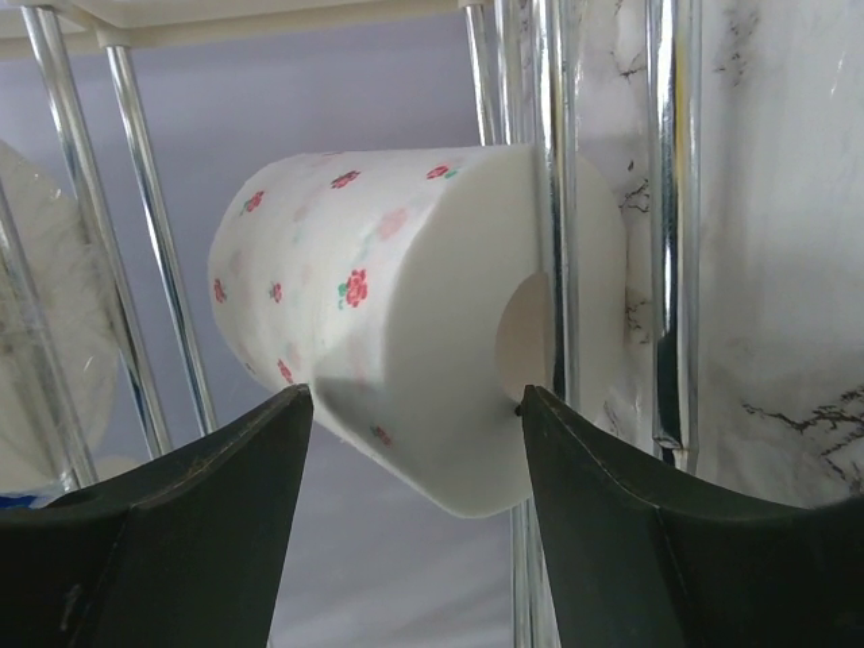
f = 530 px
Tell me whether the jaws would still fall short of the shelf bar at (43,26) once pushed 0.05 meters along their axis. yes
which way to nudge the arm for the shelf bar at (43,26), left or right left
